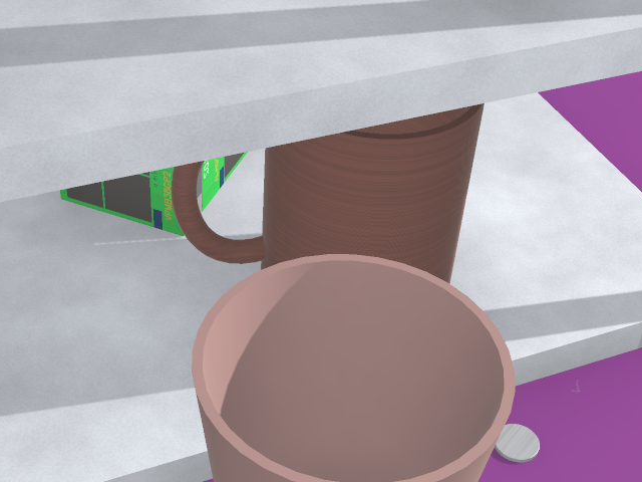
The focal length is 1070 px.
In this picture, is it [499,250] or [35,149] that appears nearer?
[35,149]

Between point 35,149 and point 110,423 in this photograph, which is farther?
point 110,423

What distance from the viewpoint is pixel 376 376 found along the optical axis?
1.165 feet

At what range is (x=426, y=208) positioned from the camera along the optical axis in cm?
39.2

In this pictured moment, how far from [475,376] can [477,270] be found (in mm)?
162

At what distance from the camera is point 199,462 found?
1.297ft

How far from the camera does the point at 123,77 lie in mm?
307

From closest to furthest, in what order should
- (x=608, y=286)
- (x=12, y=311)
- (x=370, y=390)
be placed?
1. (x=370, y=390)
2. (x=12, y=311)
3. (x=608, y=286)

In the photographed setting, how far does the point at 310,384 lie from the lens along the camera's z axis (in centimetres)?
35.8

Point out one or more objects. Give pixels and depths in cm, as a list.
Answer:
- coin (518, 443): 42.5 cm

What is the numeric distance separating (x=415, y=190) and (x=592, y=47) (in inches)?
3.10

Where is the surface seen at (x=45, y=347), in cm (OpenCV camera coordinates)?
(-11.0, 4.3, 42.7)

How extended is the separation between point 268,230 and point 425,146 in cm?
8.4

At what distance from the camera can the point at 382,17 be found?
0.343m

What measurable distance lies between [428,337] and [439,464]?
4.3 centimetres

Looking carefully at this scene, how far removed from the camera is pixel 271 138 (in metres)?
0.313

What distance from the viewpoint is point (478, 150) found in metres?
0.550

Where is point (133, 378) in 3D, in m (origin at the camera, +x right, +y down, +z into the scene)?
(-0.073, 0.053, 0.418)
